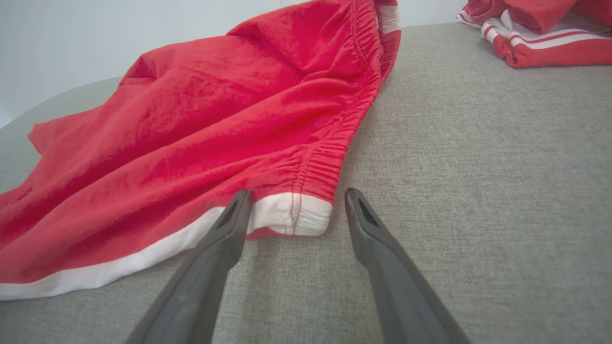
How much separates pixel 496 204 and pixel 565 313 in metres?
0.050

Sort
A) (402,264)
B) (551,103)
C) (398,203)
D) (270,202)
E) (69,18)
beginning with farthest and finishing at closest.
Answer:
(69,18) > (551,103) > (398,203) > (270,202) > (402,264)

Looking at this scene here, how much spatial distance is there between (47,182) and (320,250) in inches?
7.32

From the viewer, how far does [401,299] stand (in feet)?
0.202

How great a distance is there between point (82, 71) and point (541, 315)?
3.093 feet

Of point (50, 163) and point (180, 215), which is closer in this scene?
point (180, 215)

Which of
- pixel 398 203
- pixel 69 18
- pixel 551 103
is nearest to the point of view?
pixel 398 203

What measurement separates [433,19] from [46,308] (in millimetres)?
651

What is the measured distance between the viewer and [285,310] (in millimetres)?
103

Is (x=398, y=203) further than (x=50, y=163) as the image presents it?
No

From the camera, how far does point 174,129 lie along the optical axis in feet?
0.491

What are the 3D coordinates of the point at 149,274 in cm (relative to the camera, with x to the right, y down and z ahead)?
(-8.4, 4.6, 12.5)

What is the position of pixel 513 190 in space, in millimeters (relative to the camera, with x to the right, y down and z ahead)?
(105, 1, 117)

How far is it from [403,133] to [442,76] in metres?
0.085

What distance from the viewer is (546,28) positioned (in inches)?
7.17

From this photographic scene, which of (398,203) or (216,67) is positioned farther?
(216,67)

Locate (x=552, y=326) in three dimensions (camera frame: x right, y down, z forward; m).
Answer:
(0.092, 0.052, 0.083)

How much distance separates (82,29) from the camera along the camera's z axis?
536mm

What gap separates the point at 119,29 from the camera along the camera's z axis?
0.532 meters

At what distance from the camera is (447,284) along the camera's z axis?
0.320ft

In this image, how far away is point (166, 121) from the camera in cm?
14.9

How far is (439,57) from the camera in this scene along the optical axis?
221mm

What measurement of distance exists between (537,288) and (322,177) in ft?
0.322
